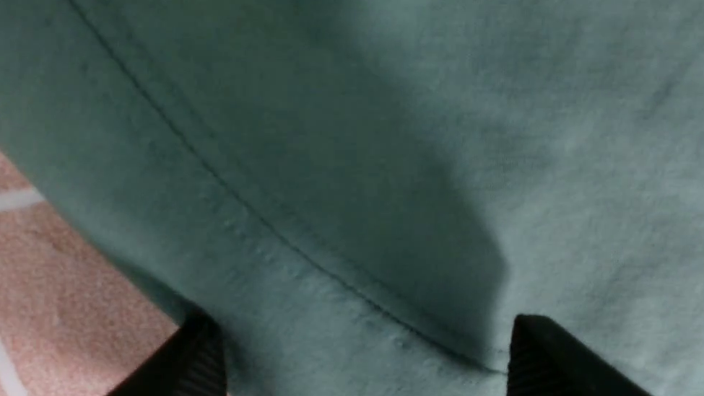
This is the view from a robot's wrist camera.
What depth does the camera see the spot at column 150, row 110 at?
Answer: 9.6 cm
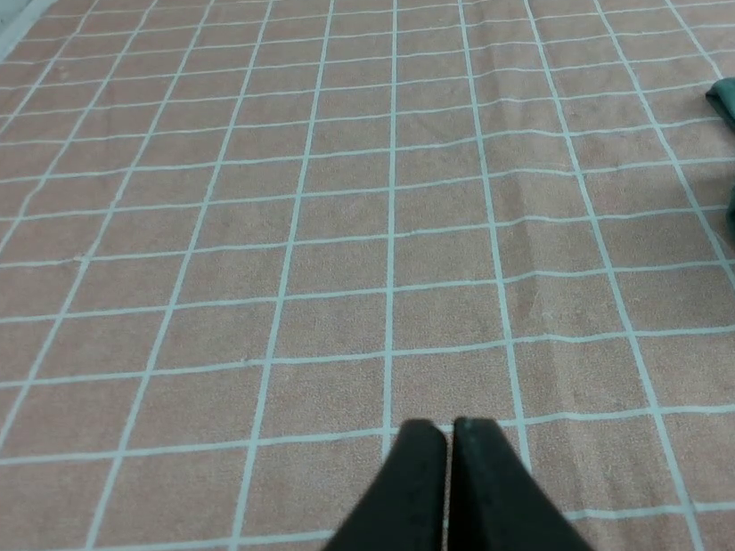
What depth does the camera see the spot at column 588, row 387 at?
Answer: 28.7 cm
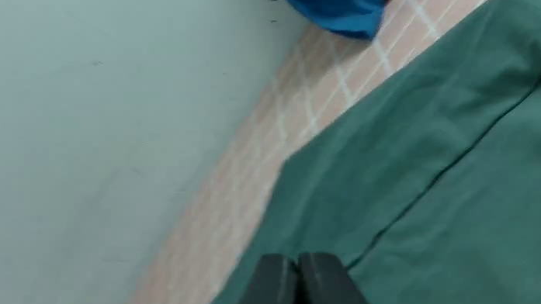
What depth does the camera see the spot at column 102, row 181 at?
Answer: 88.5 cm
